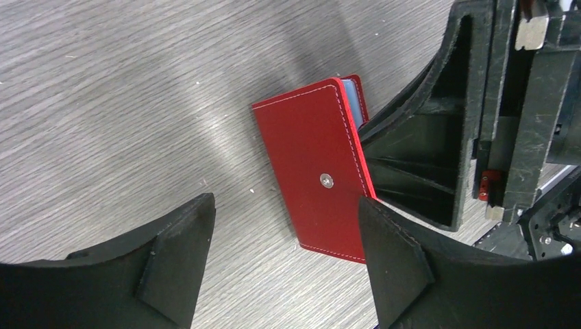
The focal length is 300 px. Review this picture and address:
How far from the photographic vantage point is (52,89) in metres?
0.157

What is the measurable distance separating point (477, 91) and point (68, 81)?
0.642 feet

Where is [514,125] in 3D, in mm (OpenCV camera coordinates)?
(88, -16, 115)

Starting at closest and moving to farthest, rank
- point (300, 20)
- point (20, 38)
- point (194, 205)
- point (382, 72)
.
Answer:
point (194, 205) → point (20, 38) → point (300, 20) → point (382, 72)

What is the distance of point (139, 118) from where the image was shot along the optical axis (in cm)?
17.4

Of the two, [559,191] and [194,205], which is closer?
[194,205]

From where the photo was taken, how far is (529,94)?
0.099m

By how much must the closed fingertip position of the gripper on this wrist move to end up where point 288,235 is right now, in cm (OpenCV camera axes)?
(0.1, 3.4, 7.2)

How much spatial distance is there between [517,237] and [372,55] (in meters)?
0.268

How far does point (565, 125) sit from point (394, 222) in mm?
73

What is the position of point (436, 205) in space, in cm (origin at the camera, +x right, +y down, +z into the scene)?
(7.5, 2.0, 15.1)

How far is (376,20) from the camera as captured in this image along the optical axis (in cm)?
22.1

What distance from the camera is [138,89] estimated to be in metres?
0.172

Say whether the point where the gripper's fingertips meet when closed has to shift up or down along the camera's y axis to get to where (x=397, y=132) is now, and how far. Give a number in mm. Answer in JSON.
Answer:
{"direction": "up", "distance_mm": 35}

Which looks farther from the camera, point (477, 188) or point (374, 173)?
point (374, 173)

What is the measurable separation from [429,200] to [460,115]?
0.171ft

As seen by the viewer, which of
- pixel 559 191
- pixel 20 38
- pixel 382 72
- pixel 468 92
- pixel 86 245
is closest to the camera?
pixel 468 92

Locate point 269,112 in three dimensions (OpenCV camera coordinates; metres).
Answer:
(-0.012, -0.031, 0.176)

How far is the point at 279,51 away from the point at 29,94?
0.143 metres

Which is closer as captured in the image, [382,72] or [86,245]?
[86,245]

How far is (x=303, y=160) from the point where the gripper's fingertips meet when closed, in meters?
0.031

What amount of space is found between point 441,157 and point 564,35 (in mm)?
63

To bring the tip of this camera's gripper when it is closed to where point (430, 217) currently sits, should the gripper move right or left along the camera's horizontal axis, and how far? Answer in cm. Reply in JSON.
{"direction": "right", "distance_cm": 7.3}

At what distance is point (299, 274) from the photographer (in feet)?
0.754

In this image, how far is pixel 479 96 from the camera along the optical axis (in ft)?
0.341

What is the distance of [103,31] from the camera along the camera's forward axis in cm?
16.1

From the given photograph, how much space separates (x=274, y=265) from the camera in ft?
0.725
